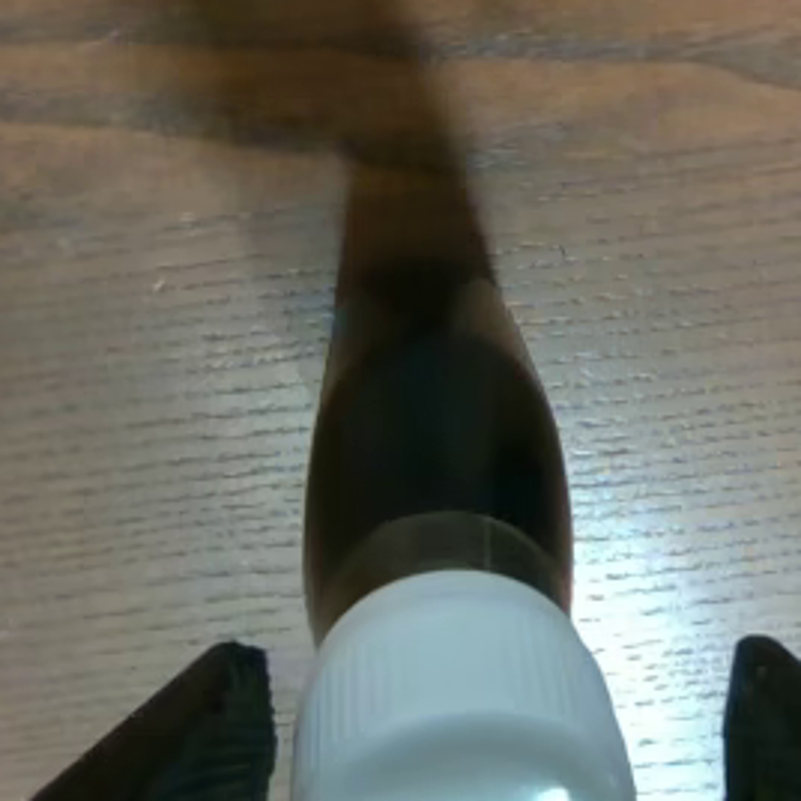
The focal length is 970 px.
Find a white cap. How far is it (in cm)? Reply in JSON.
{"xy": [461, 766], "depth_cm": 7.8}
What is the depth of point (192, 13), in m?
0.162
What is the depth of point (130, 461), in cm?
18.6
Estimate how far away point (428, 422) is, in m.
0.120
